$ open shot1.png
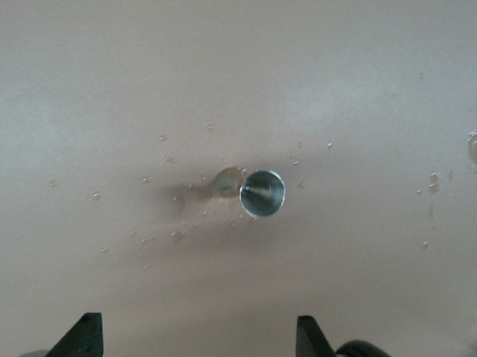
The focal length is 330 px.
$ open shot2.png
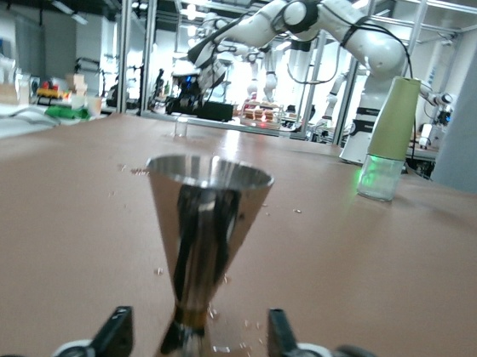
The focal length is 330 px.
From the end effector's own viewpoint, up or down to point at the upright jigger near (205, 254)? In my own camera frame, to point at the upright jigger near (205, 254) I have to go up.
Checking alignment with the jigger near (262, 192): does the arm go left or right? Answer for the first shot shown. Compared with the jaws, the jigger near (262, 192) is off to the right.
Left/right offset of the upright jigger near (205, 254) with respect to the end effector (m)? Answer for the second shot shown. Relative to the jaws, the side-to-side position of the upright jigger near (205, 254) is 0.005 meters right.
